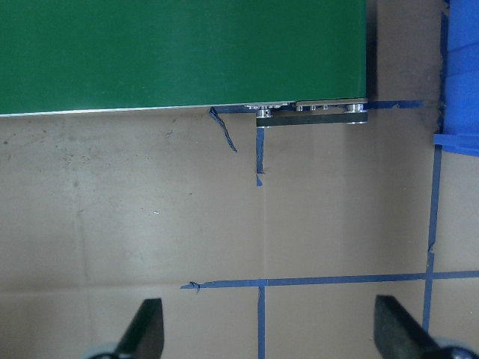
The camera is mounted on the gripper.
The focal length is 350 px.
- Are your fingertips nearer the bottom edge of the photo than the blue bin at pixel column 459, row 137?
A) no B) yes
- B
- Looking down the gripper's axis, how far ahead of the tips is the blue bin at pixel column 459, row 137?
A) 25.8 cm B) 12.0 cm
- A
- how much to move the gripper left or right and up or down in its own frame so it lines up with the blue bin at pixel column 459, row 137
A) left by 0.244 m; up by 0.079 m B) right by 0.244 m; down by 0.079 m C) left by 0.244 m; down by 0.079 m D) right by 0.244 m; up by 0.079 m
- D
